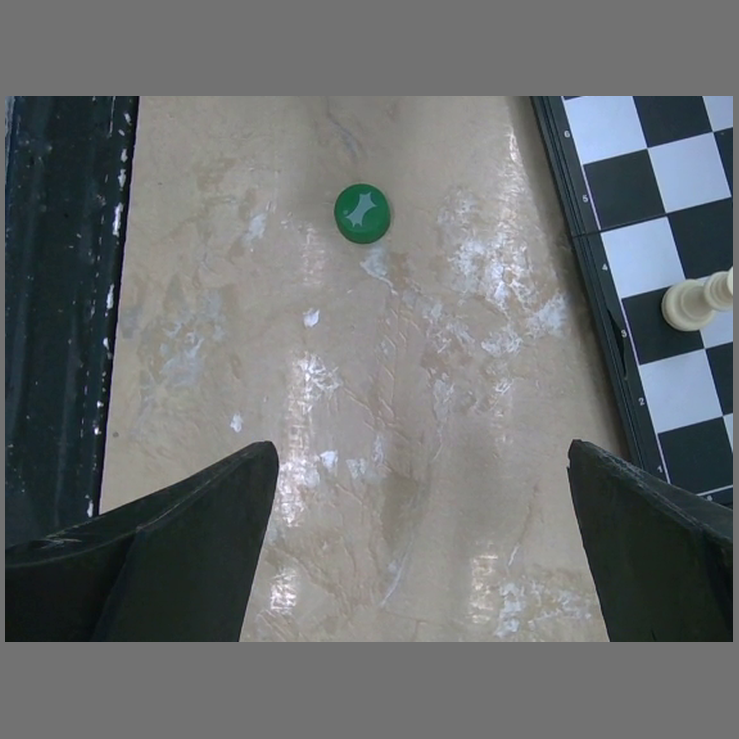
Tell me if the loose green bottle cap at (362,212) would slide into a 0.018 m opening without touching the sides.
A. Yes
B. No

B.

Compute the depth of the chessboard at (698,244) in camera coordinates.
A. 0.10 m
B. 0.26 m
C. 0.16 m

B.

